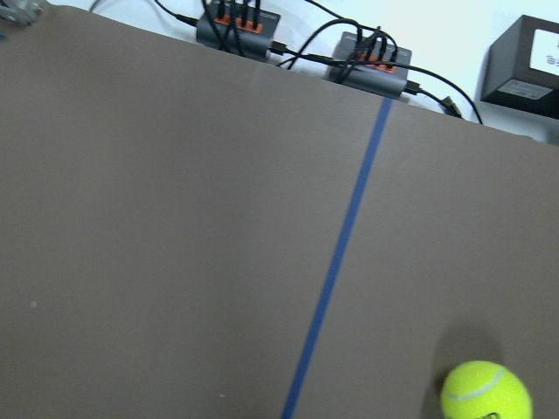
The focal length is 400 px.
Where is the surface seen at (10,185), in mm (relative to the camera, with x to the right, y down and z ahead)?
(-242, -20, 361)

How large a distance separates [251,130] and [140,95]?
0.108m

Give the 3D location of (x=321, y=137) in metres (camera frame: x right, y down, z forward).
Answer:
(0.041, -0.068, 0.389)

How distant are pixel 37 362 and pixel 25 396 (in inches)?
1.18

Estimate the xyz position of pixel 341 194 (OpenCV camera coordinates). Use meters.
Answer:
(0.060, -0.013, 0.385)

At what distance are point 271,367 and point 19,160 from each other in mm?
295

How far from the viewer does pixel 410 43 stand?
500 mm

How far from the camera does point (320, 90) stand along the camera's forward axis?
0.393 metres

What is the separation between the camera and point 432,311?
38.1 cm

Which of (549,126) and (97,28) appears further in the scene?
(549,126)

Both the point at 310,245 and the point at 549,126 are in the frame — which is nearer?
the point at 310,245

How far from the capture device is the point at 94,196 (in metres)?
0.366

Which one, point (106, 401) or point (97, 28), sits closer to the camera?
point (106, 401)

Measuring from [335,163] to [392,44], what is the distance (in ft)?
0.587

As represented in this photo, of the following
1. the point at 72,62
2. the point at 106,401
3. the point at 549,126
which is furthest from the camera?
the point at 549,126

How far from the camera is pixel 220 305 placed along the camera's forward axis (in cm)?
36.7

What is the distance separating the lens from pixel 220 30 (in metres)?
0.438

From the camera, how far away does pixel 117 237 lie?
364 mm

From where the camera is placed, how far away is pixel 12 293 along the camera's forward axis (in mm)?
352

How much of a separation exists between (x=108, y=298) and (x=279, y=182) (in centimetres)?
18.5

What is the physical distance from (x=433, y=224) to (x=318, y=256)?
117mm

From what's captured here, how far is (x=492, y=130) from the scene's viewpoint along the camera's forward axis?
404 mm

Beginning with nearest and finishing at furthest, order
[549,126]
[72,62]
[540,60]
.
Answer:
[72,62]
[540,60]
[549,126]
